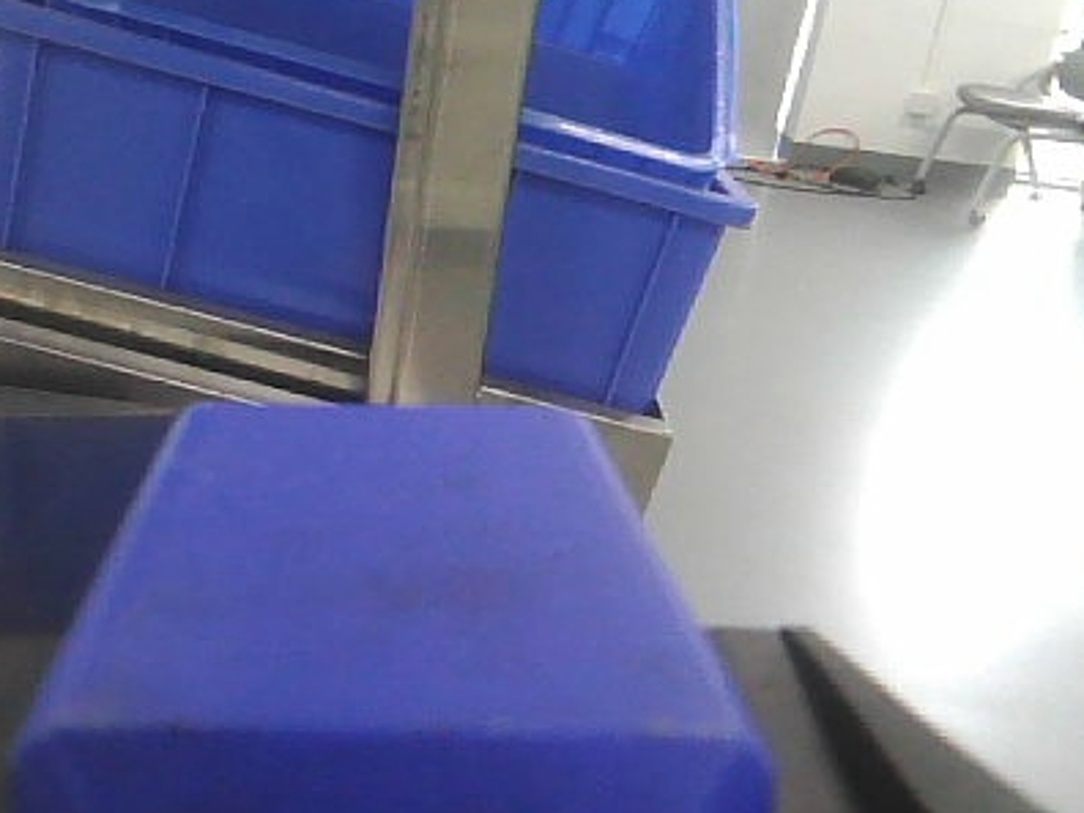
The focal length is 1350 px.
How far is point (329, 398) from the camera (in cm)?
83.7
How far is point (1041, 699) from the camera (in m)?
1.91
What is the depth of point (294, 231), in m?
0.83
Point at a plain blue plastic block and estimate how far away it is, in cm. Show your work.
Pixel: (392, 770)
Edge pixels: (26, 730), (754, 730)
Span in the image = 754 - 26 = 728 px
True span ≈ 3.8 cm
Depth = focal length · true span / span in the image = 1350 · 3.8 / 728 = 7.0 cm
